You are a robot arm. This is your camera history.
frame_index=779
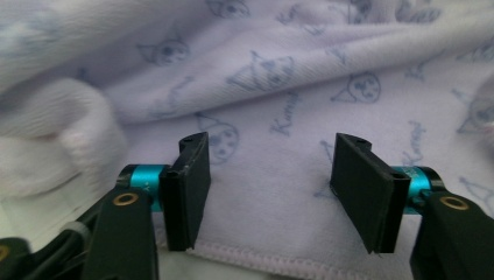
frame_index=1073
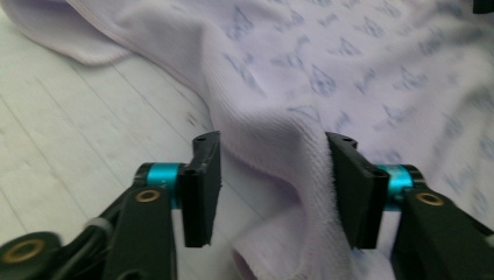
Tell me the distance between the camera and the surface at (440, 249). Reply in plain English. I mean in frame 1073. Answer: Around 2.0 inches.
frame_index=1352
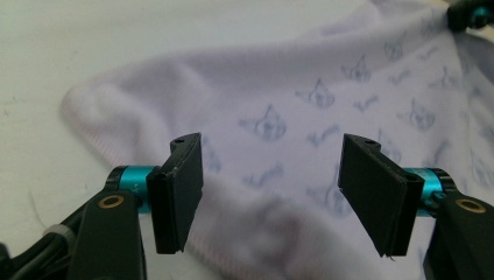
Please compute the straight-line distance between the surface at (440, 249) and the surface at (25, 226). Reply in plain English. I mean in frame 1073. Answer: ~5.8 inches
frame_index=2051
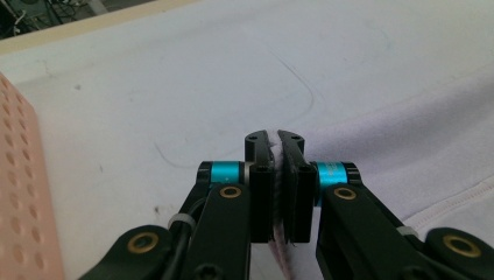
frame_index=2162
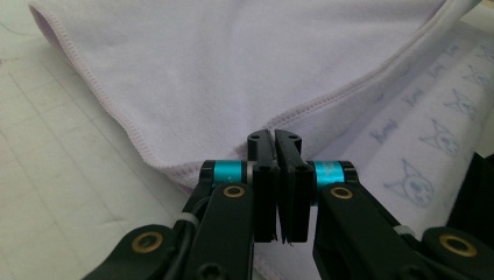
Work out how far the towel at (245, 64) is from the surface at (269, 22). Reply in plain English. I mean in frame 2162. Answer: Somewhere around 2.5 inches.
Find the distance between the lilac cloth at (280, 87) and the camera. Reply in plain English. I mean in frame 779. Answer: I'd estimate 4.3 inches.
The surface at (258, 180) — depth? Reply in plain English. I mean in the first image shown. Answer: Roughly 3.8 inches.
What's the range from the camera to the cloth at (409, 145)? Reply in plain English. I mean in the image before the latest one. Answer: 7.8 inches, roughly.
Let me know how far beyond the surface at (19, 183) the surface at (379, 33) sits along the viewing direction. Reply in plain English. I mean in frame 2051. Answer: My estimate is 5.9 inches.
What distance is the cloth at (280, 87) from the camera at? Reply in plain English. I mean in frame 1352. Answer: The camera is 7.0 inches from the cloth at (280, 87).
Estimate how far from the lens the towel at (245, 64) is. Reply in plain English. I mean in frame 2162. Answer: Its depth is about 7.7 inches.
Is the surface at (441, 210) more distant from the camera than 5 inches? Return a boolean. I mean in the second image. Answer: False
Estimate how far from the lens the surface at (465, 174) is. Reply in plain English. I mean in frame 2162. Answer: Approximately 6.4 inches.
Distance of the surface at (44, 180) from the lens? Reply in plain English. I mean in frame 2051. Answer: Estimated at 6.9 inches.
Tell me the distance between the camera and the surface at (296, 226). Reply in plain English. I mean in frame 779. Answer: Maybe 4.1 inches.
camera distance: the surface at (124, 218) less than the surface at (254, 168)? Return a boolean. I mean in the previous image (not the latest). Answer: False
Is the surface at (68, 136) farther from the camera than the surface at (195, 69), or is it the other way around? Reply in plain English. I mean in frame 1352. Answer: The surface at (195, 69).
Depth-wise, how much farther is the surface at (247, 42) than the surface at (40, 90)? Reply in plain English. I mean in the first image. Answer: About 1.5 inches.
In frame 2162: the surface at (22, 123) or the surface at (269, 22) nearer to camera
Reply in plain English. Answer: Going with the surface at (22, 123).
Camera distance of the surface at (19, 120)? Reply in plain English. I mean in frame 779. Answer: I'd estimate 3.1 inches.
